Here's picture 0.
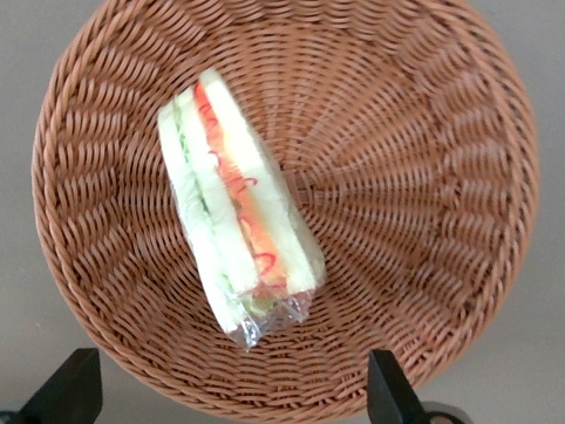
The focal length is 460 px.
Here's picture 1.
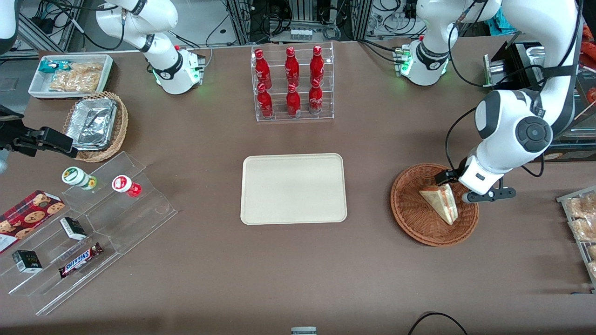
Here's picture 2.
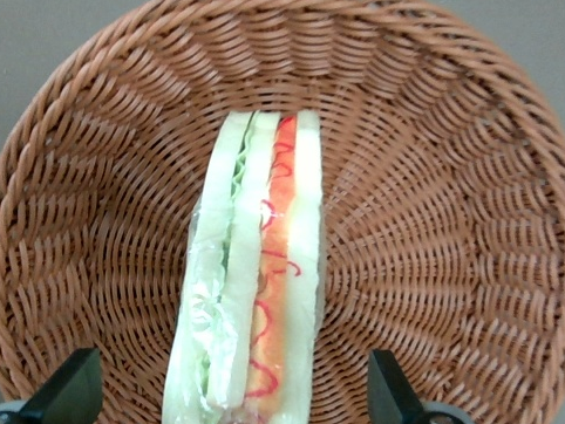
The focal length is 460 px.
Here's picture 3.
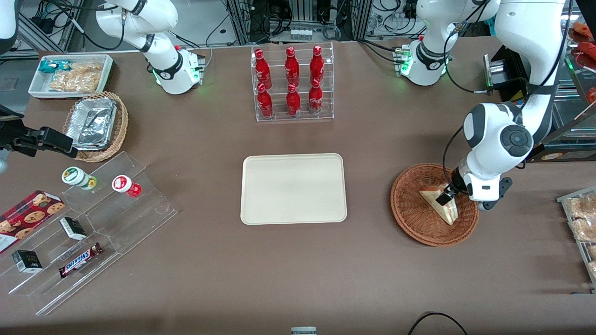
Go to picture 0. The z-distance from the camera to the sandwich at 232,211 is 0.218 m.
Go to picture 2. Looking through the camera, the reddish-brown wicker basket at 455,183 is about 0.254 m away.
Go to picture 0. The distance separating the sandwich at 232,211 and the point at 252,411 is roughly 0.150 m.
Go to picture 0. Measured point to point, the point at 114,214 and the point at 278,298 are 0.153 m apart.
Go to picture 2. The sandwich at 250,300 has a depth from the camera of 0.164 m.
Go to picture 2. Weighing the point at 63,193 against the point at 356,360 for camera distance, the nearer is the point at 63,193.
